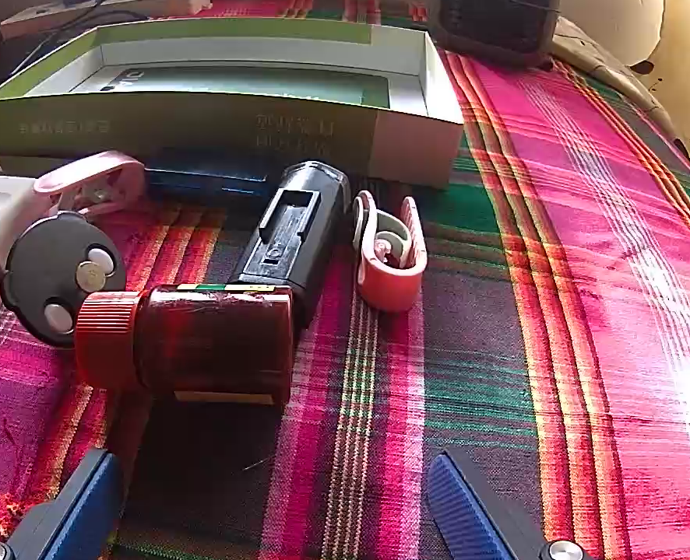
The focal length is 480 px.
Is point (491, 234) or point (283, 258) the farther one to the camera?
point (491, 234)

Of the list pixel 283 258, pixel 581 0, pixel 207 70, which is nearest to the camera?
pixel 283 258

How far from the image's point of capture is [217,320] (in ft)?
0.371

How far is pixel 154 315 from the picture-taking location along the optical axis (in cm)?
11.2

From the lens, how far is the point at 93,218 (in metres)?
0.180

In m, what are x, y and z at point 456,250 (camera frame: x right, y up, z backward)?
(0.045, 0.012, -0.189)

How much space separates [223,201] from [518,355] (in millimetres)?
127

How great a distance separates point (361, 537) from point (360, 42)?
30.3 cm

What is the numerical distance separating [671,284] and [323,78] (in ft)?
0.784

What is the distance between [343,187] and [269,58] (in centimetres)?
18.8

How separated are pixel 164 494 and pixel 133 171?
134 mm

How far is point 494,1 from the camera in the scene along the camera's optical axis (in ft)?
1.173

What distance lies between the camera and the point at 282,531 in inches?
4.15

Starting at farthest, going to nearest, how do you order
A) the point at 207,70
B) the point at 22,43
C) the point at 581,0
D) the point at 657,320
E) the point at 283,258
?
the point at 581,0
the point at 22,43
the point at 207,70
the point at 657,320
the point at 283,258

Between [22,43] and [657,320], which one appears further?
[22,43]

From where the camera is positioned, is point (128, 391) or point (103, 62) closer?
point (128, 391)

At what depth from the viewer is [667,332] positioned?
0.565 feet

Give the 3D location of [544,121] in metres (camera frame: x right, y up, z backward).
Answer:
(0.142, 0.112, -0.305)

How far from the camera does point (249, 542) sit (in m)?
0.102

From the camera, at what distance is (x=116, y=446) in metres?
0.115

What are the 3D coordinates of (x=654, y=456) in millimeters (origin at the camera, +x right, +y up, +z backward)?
(108, -55, -130)

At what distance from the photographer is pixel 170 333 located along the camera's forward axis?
0.111 metres
